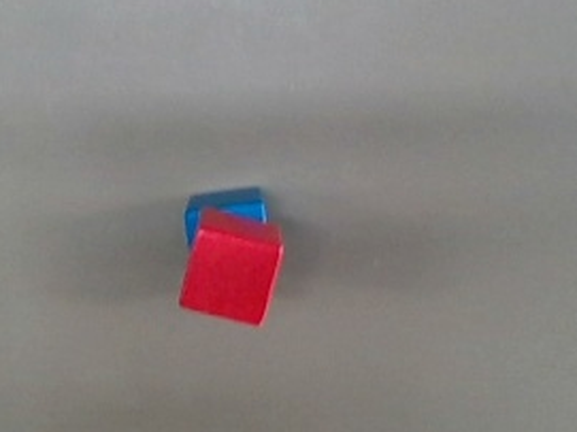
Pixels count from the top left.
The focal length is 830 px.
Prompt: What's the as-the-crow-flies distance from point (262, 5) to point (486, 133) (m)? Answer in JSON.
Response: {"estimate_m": 0.169}

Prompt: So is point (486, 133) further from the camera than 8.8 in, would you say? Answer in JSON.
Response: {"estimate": true}

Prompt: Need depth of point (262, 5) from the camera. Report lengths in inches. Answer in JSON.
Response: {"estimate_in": 20.5}

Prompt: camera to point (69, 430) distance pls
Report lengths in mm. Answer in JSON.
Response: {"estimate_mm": 589}

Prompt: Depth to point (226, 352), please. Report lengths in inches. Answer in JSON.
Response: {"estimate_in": 22.8}

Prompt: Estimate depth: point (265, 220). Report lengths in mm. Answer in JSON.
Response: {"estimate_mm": 508}

